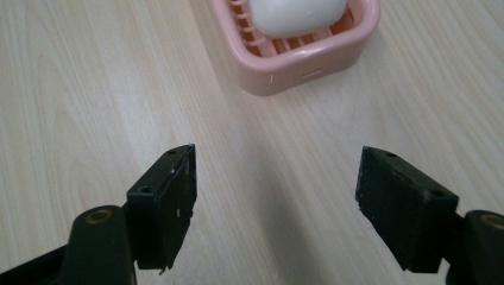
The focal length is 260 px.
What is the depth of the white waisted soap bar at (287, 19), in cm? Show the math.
Actual size ≈ 4.5 cm
Opposite edges: (252, 19), (338, 19)
Size in the image = 338 - 252 = 86 px
Distance from the camera = focal length · actual size / size in the image = 260 · 4.5 / 86 = 13.6 cm
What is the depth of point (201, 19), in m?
0.175
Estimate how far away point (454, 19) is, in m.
0.170
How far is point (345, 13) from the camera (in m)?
0.147
